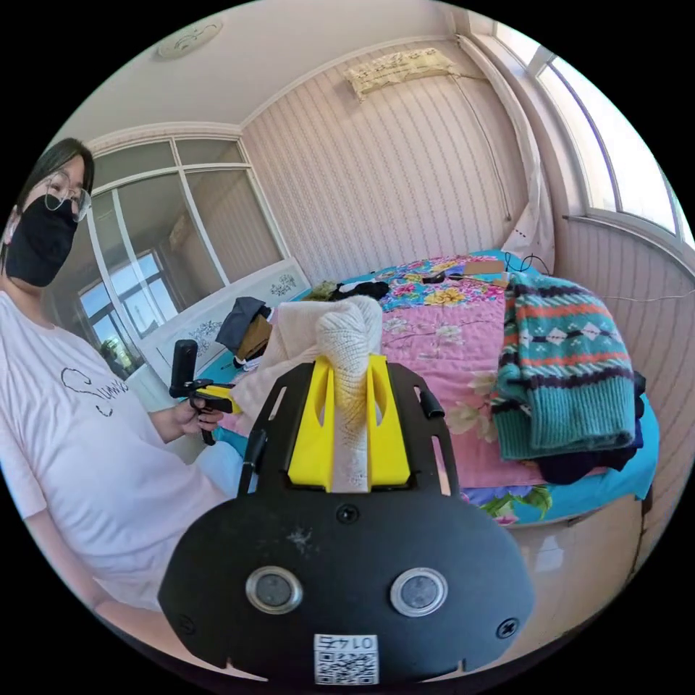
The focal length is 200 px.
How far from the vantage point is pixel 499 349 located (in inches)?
20.59

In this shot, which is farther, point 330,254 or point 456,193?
point 330,254

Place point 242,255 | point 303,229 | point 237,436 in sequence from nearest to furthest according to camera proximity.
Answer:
point 237,436 → point 303,229 → point 242,255

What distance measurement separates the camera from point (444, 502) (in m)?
0.044

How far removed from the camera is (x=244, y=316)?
94.1cm

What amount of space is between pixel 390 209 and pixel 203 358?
79.65 inches

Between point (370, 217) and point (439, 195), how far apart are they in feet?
2.203

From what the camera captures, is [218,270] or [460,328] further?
[218,270]

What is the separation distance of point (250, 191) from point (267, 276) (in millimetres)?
1214

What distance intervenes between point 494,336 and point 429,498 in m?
0.721

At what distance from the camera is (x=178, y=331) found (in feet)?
3.835

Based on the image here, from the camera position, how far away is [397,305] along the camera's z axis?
1065mm

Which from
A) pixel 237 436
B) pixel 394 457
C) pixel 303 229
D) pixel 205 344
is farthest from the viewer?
pixel 303 229

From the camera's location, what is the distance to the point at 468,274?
1.089 m

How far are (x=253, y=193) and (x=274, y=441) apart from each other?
2.820m

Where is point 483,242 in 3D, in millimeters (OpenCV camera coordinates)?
(1212, -986, 1402)

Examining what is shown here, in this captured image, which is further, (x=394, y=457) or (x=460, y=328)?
(x=460, y=328)

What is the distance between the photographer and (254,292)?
1715mm

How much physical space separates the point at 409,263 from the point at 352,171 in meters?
1.054

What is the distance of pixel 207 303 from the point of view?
1368mm

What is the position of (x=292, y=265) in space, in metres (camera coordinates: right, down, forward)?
(-0.621, -1.004, 2.126)

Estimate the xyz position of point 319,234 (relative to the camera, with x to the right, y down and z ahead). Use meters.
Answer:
(-0.294, -1.266, 1.919)

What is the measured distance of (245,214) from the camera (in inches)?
78.61
